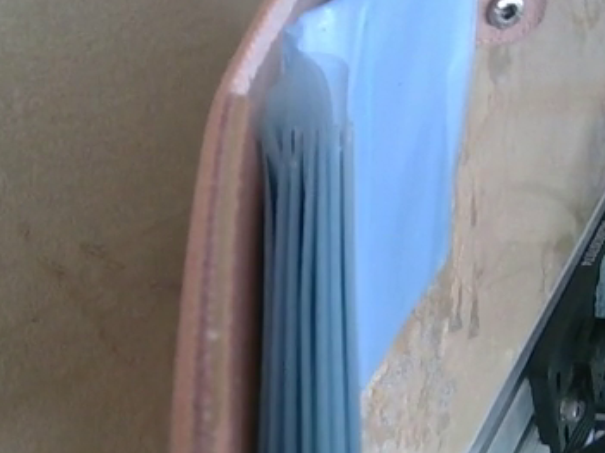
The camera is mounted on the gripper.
- depth difference (the point at 535,243 farther than the point at 33,279): 0.195 m
- depth difference (the point at 561,279 farther than the point at 64,338): 0.223 m
- point-to-point distance the point at 33,279–the point at 561,279: 0.289 m
- the point at 104,219 / the point at 7,4 distance: 0.039 m
- straight-line distance the point at 64,338 to the point at 443,68: 0.083 m
- measured depth of the point at 104,219: 0.124 m
- depth at the point at 7,4: 0.109 m
